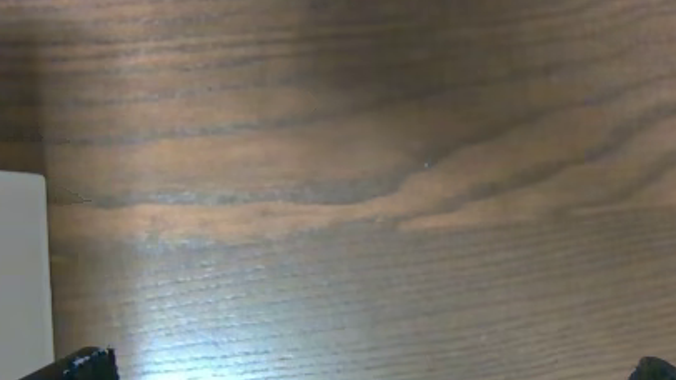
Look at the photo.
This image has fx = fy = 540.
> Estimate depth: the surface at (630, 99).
234 mm
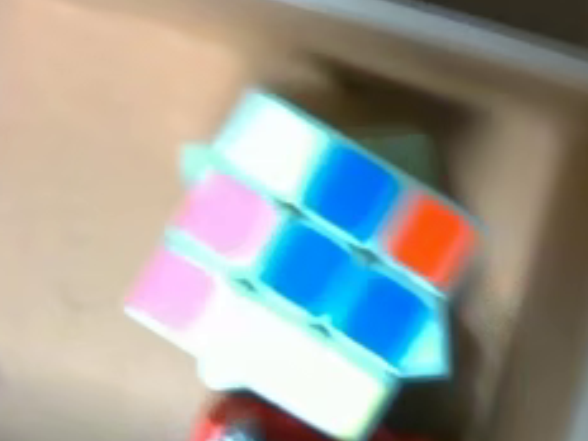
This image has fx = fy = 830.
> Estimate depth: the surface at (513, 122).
222 mm
